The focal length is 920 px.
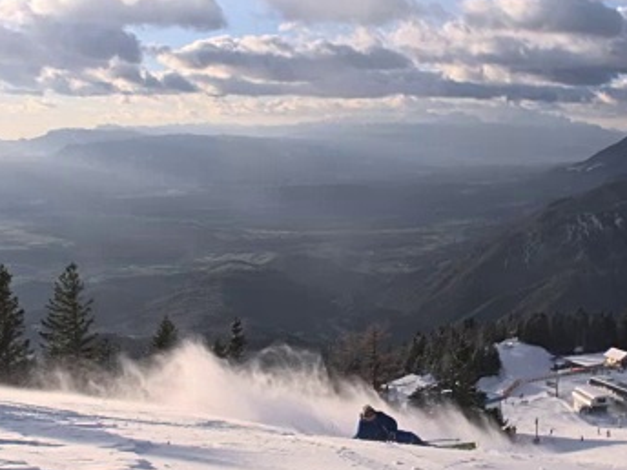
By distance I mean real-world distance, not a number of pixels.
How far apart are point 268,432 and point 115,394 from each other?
57.0 ft

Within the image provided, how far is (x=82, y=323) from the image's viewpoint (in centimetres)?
4952

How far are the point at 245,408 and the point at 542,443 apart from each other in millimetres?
22154

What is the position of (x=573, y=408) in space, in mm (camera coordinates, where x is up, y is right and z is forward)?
(-14132, 21072, 73383)

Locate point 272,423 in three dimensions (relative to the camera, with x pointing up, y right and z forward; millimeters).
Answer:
(-5744, -1232, 28098)

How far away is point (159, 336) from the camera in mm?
54412

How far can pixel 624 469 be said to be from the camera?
18855mm

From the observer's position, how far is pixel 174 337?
55.3 m

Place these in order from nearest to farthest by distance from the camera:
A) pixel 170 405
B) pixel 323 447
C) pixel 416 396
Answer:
1. pixel 323 447
2. pixel 170 405
3. pixel 416 396

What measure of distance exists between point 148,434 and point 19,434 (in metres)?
2.51

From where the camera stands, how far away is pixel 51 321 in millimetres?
48465

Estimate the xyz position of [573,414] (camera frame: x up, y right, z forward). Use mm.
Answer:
(-14269, 20629, 71846)

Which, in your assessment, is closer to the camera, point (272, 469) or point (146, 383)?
point (272, 469)

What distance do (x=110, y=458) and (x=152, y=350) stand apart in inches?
1585

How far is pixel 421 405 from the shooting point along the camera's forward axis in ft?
192

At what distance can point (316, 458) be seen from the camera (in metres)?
17.1

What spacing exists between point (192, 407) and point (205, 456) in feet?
43.3

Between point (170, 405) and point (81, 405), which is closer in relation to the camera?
point (81, 405)

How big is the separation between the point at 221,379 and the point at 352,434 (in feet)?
23.1

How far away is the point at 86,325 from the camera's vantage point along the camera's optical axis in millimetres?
49569

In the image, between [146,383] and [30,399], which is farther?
[146,383]

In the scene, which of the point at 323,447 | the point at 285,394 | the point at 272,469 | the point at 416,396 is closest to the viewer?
the point at 272,469

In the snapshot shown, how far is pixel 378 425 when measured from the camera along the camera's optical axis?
2606 cm
